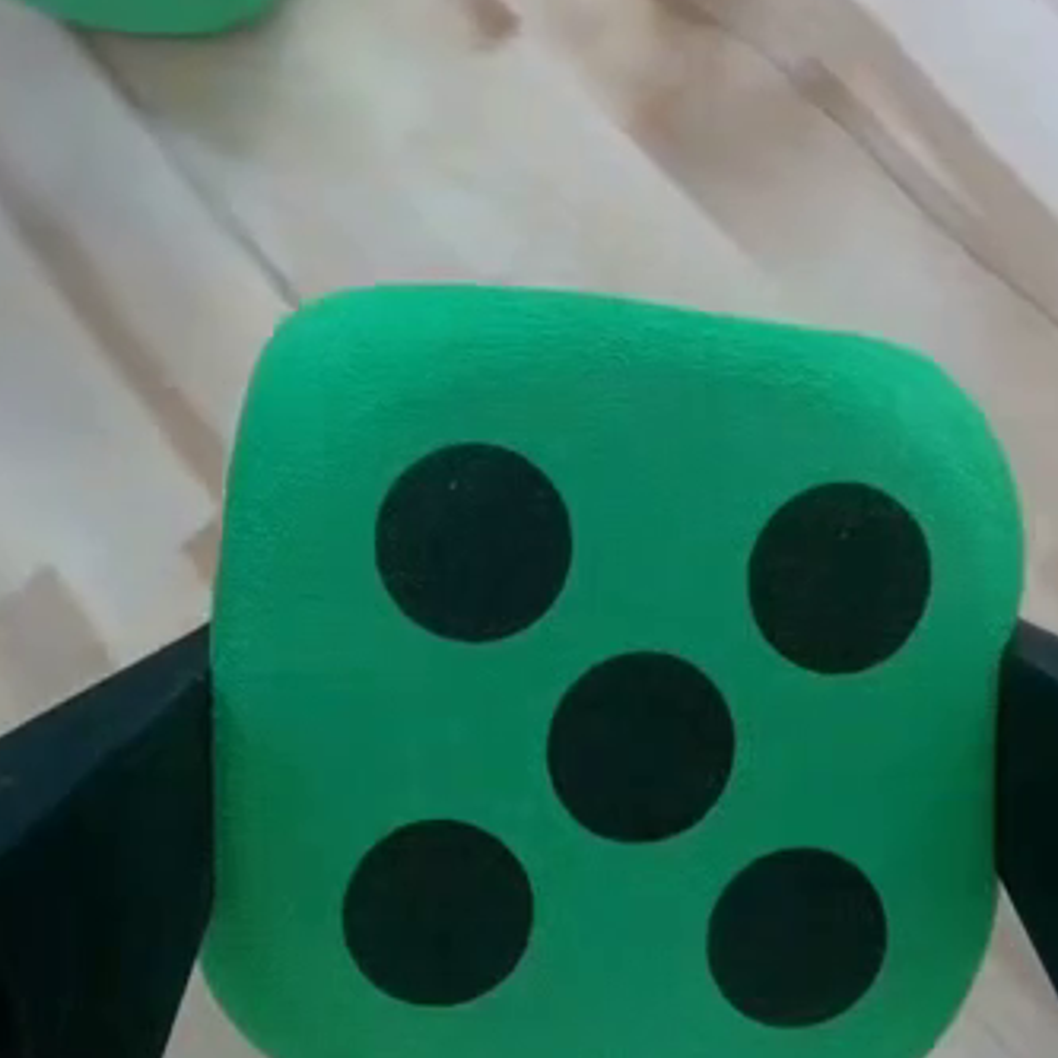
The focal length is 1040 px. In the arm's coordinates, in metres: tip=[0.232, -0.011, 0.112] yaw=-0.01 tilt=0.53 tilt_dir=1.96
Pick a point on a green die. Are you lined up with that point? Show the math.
Green die: at (624, 579)
Where the gripper would land: (622, 672)
Offset right in the picture: about 0.003 m
Offset up in the picture: about 0.009 m
Picture right, in the arm's axes = (cos(yaw), sin(yaw)) = (cos(-0.01), sin(-0.01)) = (1.000, -0.010)
Picture up, in the arm's axes = (-sin(yaw), cos(yaw)) = (0.010, 1.000)
Move = offset right * picture right + offset up * picture up = 0.003 * (1.000, -0.010) + 0.009 * (0.010, 1.000) = (0.003, 0.009) m
New position = tip + move = (0.232, -0.011) + (0.003, 0.009) = (0.235, -0.002) m
Length of the move = sqrt(0.003^2 + 0.009^2) = 0.009 m
Lined up (within 0.02 m)? 0.009 < 0.02, so yes
